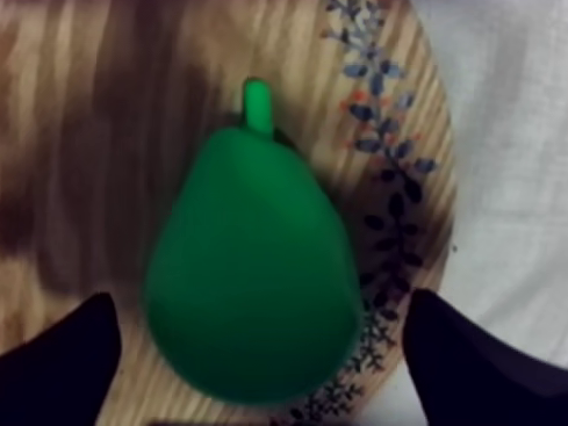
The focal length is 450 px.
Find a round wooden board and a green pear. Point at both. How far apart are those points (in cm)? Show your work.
Round wooden board: pixel (16, 164), depth ≈ 14.2 cm
Green pear: pixel (250, 280), depth ≈ 10.8 cm
Offset in the image plane ≈ 9.4 cm
Depth offset = 14.2 - 10.8 = 3.4 cm
Straight-line distance = √(offset in the image plane² + depth offset²) = √(9.4² + 3.4²) = 10.0 cm
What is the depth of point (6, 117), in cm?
13.6
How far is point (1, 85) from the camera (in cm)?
13.1
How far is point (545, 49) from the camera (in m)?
0.14
